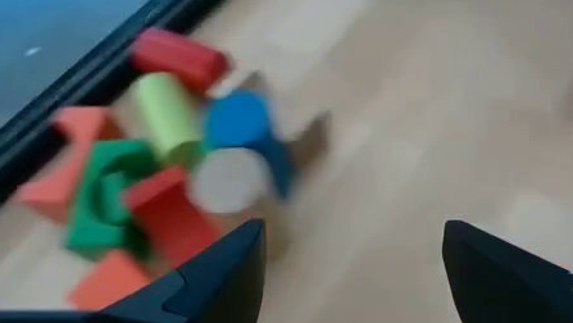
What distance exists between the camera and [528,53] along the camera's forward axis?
0.25m

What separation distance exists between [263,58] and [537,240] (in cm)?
19.5

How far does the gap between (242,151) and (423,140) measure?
0.363 feet

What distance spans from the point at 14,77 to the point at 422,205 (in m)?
1.91

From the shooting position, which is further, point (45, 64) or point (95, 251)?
point (45, 64)

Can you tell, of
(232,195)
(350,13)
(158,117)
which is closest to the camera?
(232,195)

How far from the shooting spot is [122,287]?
18.3 cm

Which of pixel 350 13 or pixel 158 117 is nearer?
pixel 158 117

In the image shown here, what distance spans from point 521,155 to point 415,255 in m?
0.08

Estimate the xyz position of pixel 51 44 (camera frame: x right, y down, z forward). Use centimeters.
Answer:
(-97.1, -48.6, 177.5)

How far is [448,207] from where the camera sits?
0.671 ft

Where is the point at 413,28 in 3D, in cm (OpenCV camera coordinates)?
(8.5, -8.8, 27.4)

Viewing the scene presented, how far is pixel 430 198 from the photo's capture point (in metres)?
0.21

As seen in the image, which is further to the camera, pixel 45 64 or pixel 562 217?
pixel 45 64

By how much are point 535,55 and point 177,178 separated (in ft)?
0.72

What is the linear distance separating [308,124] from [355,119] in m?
0.04

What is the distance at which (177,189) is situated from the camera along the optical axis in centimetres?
19.1

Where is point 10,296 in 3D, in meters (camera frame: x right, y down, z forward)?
(-0.143, 0.070, 0.219)

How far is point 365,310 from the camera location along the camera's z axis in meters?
0.19

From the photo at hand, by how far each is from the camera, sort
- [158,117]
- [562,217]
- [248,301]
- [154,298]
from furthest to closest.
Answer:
[158,117] > [562,217] > [248,301] > [154,298]

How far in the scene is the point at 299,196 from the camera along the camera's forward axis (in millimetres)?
222

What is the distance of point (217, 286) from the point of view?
0.07 metres

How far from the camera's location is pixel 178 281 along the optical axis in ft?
0.23
